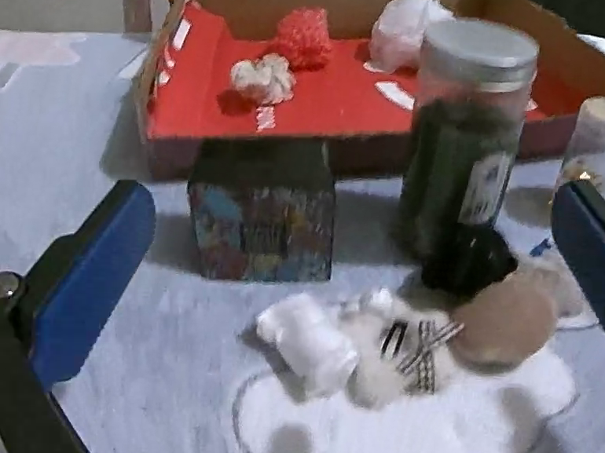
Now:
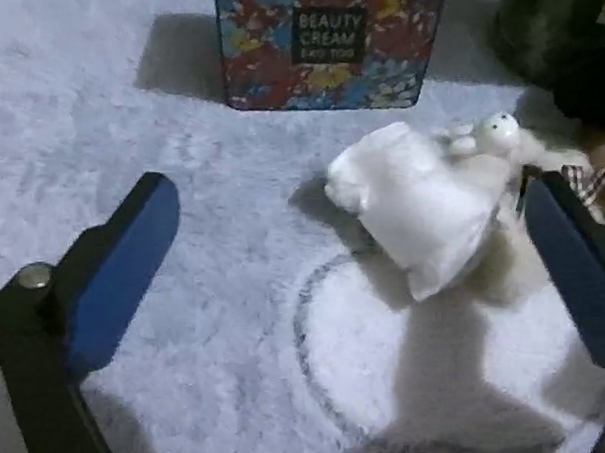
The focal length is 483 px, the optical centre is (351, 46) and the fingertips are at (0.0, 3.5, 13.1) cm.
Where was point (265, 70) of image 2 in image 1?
[226, 256]
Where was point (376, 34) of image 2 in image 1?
[293, 238]
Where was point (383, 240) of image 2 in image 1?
[289, 361]
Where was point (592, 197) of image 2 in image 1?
[439, 341]
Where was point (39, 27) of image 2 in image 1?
[72, 212]
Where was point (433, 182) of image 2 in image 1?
[319, 327]
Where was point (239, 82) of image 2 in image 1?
[209, 263]
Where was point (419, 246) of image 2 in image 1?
[307, 364]
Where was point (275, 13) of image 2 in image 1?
[228, 224]
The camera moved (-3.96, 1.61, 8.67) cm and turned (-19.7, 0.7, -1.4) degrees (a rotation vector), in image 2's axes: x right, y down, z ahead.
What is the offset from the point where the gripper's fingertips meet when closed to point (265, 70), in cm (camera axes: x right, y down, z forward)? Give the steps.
In image 1: (226, 256)
Lens distortion: too large to triangulate
Depth by eye ≈ 15.3 cm
Right of the camera = (x - centre x) * depth / focal length = (265 - 351) * 15.3 / 483 = -2.7 cm
Down from the camera = (y - centre y) * depth / focal length = (70 - 46) * 15.3 / 483 = 0.8 cm
From the fingertips = (right, down, depth) - fingertips = (-2.7, 0.8, 15.3) - (0.0, 3.5, 13.1) = (-2.7, -2.7, 2.2) cm
Would the fingertips close on that exact spot? no
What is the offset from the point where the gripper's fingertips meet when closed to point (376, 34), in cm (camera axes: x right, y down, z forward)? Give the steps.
In image 1: (293, 238)
Lens distortion: significant, but it mostly cancels in the depth
Corrected for the turn = (293, 238) rotated by (19.7, -0.7, 1.4) degrees = (289, 61)
Shift in x = 289 - 376 = -87 px
Pixels from centre = 289 - 351 = -62 px
Depth = (focal length * move right - pixels from centre * move ahead) / shift = (483 * (-3.96) - (-62) * 8.67) / (-87) = (-1912.68 - (-537.54)) / (-87) = -1375.14 / (-87) = 15.8 cm
Right of the camera = (x - centre x) * depth / focal length = (376 - 351) * 15.8 / 483 = 0.8 cm
Down from the camera = (y - centre y) * depth / focal length = (34 - 46) * 15.8 / 483 = -0.4 cm
From the fingertips = (right, down, depth) - fingertips = (0.8, -0.4, 15.8) - (0.0, 3.5, 13.1) = (0.8, -3.9, 2.7) cm
Would the fingertips close on that exact spot? no
